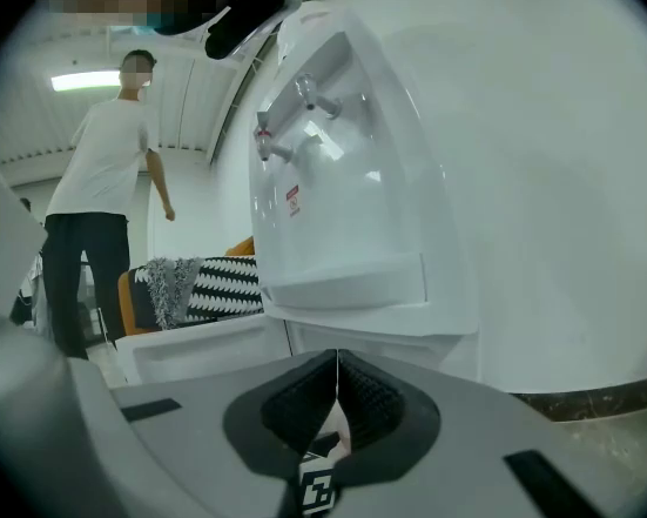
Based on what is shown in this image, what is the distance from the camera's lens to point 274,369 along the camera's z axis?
0.078m

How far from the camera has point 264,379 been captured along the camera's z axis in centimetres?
6.5

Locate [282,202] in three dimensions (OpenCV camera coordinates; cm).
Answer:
(-6.7, -9.1, 28.0)

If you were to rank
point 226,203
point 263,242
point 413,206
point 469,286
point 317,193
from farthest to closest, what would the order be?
point 226,203, point 263,242, point 317,193, point 413,206, point 469,286

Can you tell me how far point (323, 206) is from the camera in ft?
0.689

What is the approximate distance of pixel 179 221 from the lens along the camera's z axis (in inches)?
88.51

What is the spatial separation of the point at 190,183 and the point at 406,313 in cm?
342.0

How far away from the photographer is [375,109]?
0.144m

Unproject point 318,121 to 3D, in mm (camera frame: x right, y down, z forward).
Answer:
(-10, -189, 211)

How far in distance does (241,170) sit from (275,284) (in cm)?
171.1

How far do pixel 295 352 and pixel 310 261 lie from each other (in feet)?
0.579

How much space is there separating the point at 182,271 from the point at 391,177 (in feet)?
1.982

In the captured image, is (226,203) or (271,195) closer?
(271,195)

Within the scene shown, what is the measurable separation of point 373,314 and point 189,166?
3.627 meters

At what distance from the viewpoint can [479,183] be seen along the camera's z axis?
0.100 m

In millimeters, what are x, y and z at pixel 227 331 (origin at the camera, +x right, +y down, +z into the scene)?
(-158, 117, 262)

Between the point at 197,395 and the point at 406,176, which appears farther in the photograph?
the point at 406,176

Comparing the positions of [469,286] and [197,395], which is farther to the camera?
[469,286]

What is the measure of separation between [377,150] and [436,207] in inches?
3.60

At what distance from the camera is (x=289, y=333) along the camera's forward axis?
0.298 metres

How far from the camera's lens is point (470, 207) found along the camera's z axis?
0.107 metres

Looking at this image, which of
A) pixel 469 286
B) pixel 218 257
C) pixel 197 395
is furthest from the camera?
pixel 218 257

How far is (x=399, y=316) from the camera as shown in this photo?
11.1cm
